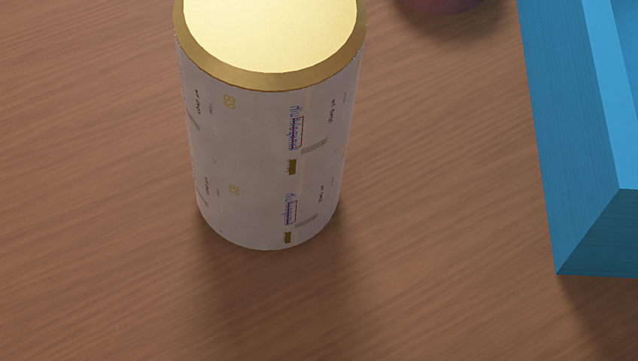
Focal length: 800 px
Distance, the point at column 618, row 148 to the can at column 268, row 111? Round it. 14 centimeters.
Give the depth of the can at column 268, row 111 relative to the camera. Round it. 26 centimeters.
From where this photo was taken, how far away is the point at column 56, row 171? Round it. 37 centimeters.
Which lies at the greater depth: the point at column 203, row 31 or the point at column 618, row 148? The point at column 618, row 148.
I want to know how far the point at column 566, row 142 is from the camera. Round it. 35 centimeters.
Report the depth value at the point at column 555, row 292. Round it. 35 centimeters.
